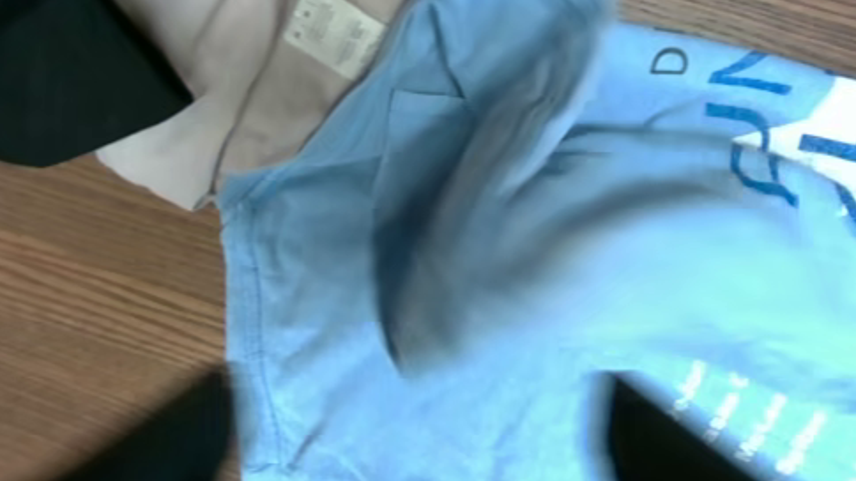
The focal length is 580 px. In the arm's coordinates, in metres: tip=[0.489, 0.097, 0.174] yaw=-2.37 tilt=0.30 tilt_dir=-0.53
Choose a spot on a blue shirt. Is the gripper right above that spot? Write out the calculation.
Blue shirt: pixel (591, 195)
Going straight down, the gripper lands at: (448, 199)
Offset right in the picture ≈ 0.066 m
Offset up in the picture ≈ 0.003 m
Picture right, in the arm's axes = (cos(yaw), sin(yaw)) = (cos(-2.37), sin(-2.37)) = (-0.717, -0.697)
Picture up, in the arm's axes = (-sin(yaw), cos(yaw)) = (0.697, -0.717)
Move = offset right × picture right + offset up × picture up = 0.066 × (-0.717, -0.697) + 0.003 × (0.697, -0.717) = (-0.045, -0.048) m
Target = tip + move = (0.489, 0.097) + (-0.045, -0.048) = (0.444, 0.049) m
Distance to move = √((-0.045)² + (-0.048)²) = 0.066 m
Lined up (within 0.02 m)? 0.066 ≥ 0.02, so no
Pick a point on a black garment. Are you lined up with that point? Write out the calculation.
Black garment: pixel (2, 57)
Going straight down, the gripper lands at: (448, 199)
Offset right in the picture ≈ -0.120 m
Offset up in the picture ≈ 0.058 m
Picture right, in the arm's axes = (cos(yaw), sin(yaw)) = (cos(-2.37), sin(-2.37)) = (-0.717, -0.697)
Picture up, in the arm's axes = (-sin(yaw), cos(yaw)) = (0.697, -0.717)
Move = offset right × picture right + offset up × picture up = -0.120 × (-0.717, -0.697) + 0.058 × (0.697, -0.717) = (0.126, 0.042) m
Target = tip + move = (0.489, 0.097) + (0.126, 0.042) = (0.615, 0.139) m
Distance to move = √(0.126² + 0.042²) = 0.133 m
Lined up (within 0.02 m)? 0.133 ≥ 0.02, so no
